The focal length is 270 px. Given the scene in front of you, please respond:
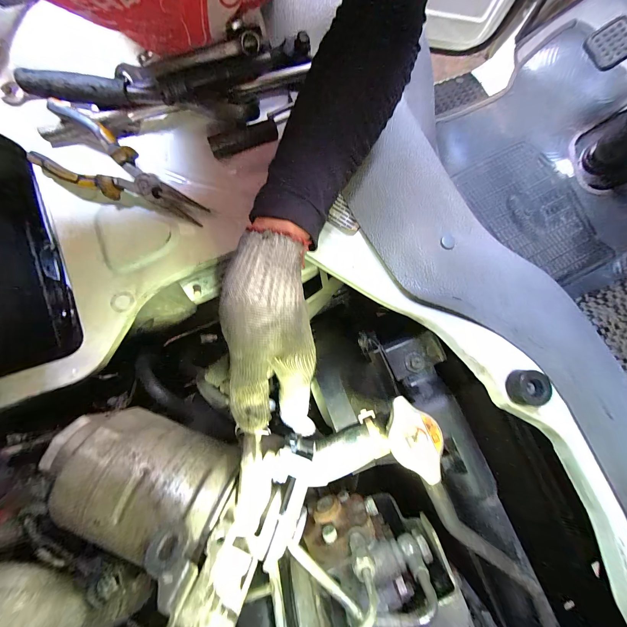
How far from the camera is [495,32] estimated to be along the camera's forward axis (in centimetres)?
67.0

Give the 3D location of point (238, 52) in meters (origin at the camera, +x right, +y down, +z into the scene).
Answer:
(-0.084, -0.295, 0.307)

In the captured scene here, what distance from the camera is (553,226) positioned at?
559 mm

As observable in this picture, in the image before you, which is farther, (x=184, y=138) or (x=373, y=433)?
(x=184, y=138)

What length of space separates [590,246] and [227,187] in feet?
2.319

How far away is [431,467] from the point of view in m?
0.207

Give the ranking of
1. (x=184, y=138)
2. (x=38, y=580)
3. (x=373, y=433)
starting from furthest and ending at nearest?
(x=184, y=138)
(x=373, y=433)
(x=38, y=580)

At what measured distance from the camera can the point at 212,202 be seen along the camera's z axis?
291 mm

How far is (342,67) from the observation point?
0.258 m

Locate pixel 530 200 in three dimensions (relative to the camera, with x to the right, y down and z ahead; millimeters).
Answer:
(448, -233, 562)

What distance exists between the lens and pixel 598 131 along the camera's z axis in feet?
1.766

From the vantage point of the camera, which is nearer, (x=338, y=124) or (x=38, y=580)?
(x=38, y=580)

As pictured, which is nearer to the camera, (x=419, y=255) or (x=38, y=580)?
(x=38, y=580)

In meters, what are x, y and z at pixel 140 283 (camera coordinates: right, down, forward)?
(-0.181, -0.032, 0.284)

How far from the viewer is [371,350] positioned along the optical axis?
0.310m

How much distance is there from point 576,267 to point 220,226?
68.9 cm

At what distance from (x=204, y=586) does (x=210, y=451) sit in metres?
0.074

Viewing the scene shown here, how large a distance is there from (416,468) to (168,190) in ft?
1.123

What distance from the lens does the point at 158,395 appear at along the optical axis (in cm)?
28.9

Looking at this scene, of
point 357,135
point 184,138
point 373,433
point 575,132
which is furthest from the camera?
point 575,132

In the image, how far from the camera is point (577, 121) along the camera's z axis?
0.571 metres

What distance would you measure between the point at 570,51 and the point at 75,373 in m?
1.039

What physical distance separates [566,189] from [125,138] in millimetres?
768
